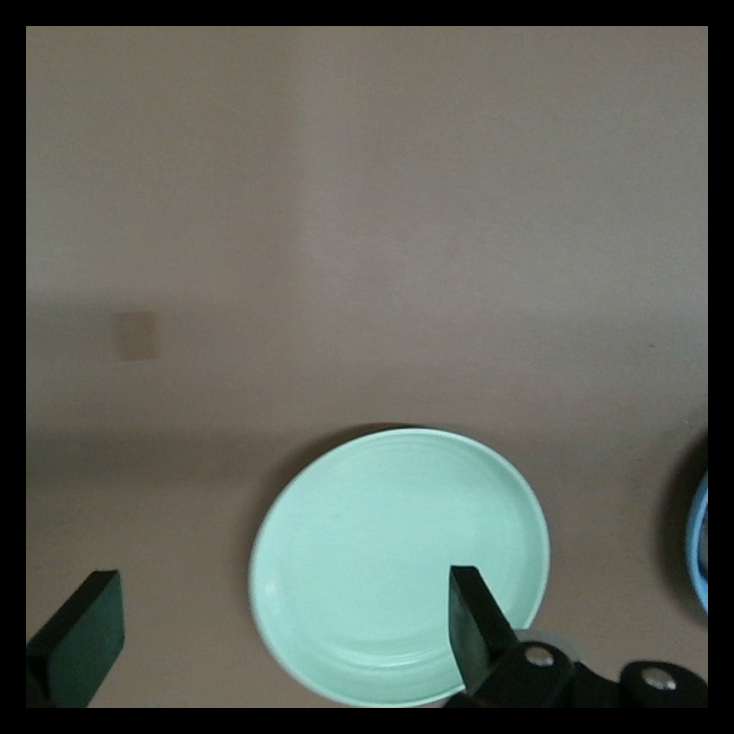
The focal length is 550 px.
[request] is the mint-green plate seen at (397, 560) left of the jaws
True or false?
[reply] false
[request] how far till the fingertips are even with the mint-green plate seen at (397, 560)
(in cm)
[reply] 21.0 cm
